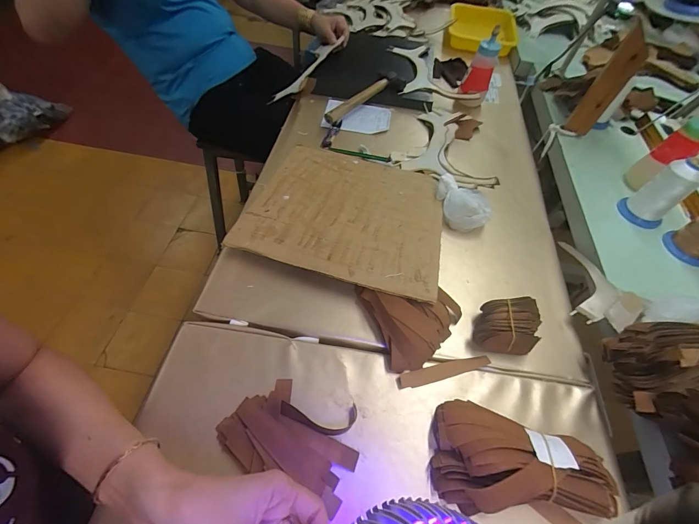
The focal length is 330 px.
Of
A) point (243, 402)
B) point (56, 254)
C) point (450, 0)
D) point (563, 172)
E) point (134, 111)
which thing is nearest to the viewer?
point (243, 402)

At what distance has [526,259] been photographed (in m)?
0.515

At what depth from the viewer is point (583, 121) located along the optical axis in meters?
0.631

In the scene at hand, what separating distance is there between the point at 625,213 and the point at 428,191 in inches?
13.14

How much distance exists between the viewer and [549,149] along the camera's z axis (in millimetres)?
680

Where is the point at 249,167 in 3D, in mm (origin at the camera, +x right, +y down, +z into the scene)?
(-421, -397, 1390)

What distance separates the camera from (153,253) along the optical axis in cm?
128.2

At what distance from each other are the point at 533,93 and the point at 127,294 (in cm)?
136.1

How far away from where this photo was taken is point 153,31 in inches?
26.37

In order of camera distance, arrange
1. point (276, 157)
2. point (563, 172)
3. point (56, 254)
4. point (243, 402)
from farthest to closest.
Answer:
1. point (56, 254)
2. point (563, 172)
3. point (276, 157)
4. point (243, 402)

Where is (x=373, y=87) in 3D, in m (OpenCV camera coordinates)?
(0.049, -0.352, 0.664)

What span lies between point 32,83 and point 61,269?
0.838 meters

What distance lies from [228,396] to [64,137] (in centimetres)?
183.1

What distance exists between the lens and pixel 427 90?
0.701m

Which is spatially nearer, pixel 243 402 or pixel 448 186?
pixel 243 402

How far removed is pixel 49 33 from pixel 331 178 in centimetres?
56.9

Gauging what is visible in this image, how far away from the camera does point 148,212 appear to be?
52.04 inches

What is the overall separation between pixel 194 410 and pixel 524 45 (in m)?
1.066

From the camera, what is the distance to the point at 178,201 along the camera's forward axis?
4.356ft

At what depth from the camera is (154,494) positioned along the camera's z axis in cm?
22.6

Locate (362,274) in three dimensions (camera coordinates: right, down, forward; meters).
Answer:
(0.018, 0.018, 0.450)

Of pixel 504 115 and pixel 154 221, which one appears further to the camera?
pixel 154 221

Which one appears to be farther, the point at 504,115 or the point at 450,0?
the point at 450,0
